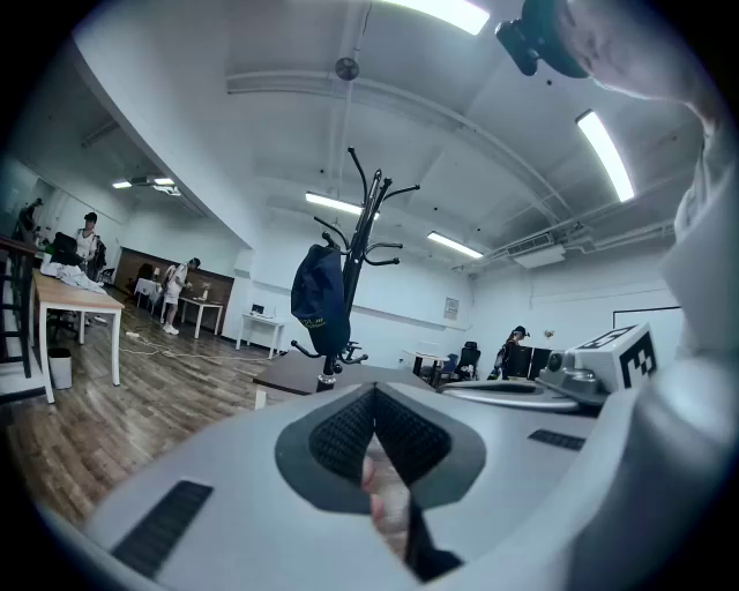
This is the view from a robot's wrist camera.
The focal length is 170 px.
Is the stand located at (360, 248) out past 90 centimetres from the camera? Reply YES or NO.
NO

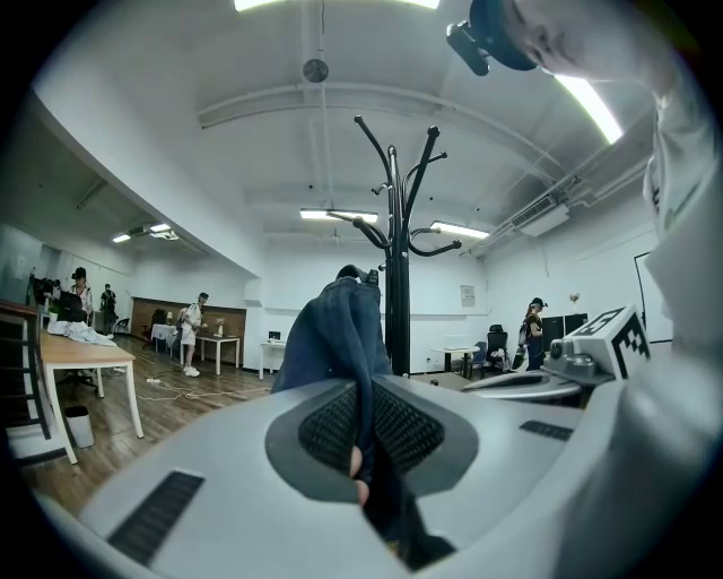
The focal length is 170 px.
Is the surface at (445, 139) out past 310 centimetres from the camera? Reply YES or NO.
NO

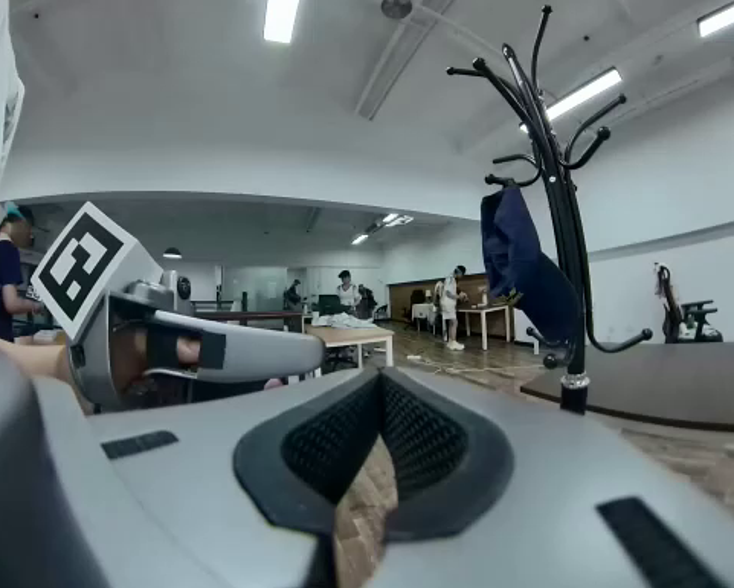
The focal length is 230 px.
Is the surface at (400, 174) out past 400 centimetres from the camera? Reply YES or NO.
NO

